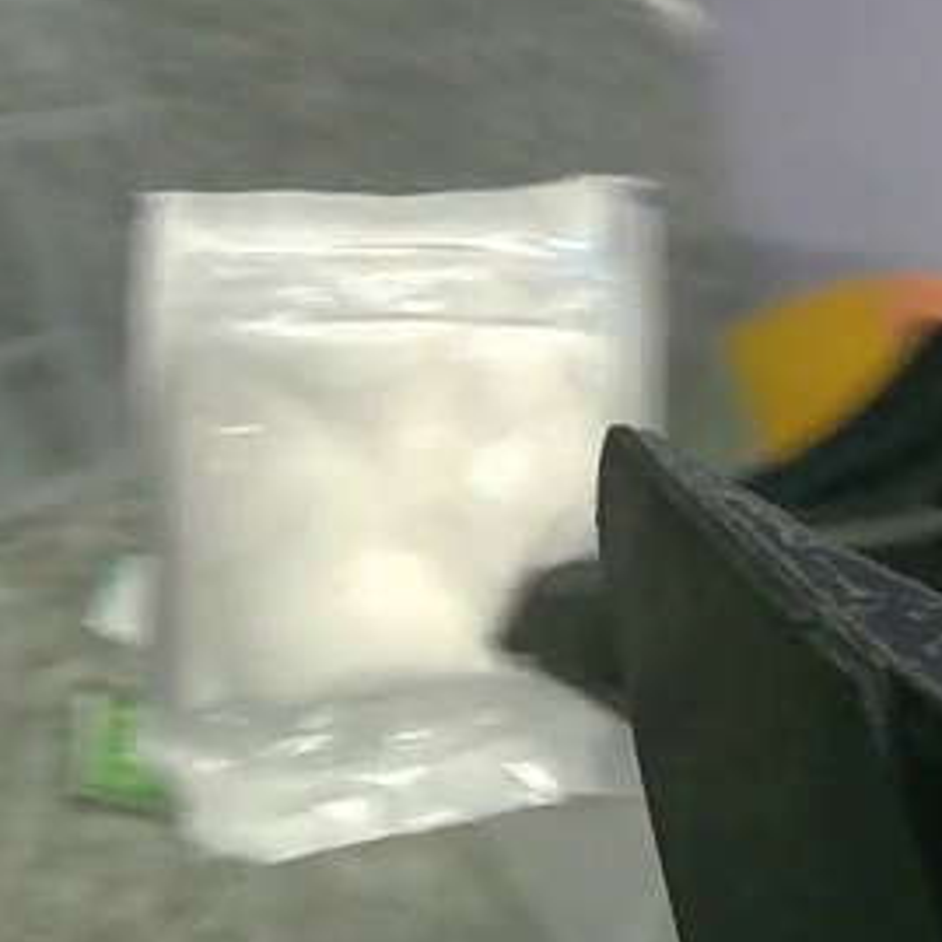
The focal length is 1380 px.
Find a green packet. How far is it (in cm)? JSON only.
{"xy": [106, 772], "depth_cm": 49.3}
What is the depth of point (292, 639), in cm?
21.7
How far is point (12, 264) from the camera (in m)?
0.548
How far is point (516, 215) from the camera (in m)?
0.227
